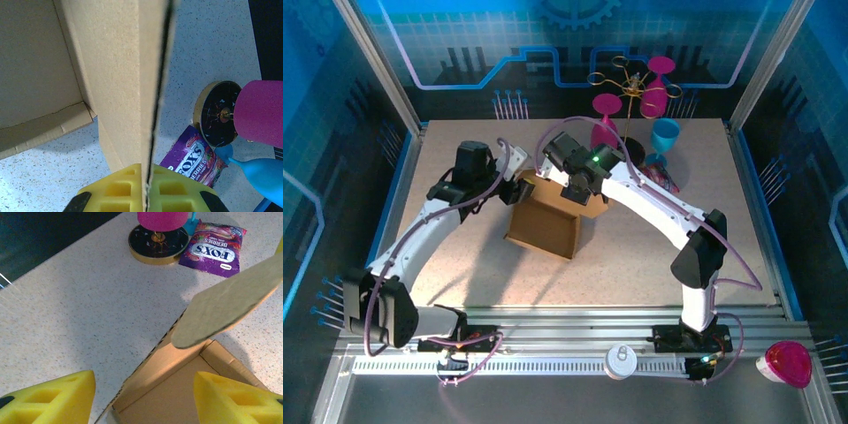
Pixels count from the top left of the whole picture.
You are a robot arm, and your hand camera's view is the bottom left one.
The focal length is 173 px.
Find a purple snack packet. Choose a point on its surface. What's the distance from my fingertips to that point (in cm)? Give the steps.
Where the fingertips would meet: at (143, 380), depth ~ 9.3 cm
Purple snack packet: at (214, 249), depth ~ 39.4 cm
Forward = object depth - fingertip depth = 39.4 - 9.3 = 30.1 cm
Right of the fingertips ~ 16.8 cm
Down from the fingertips ~ -19.1 cm
Distance = sqrt(forward**2 + right**2 + down**2) = sqrt(30.1**2 + 16.8**2 + (-19.1)**2) = 39.4 cm
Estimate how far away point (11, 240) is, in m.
0.372
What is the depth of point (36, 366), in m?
0.319
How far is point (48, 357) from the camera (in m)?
0.326
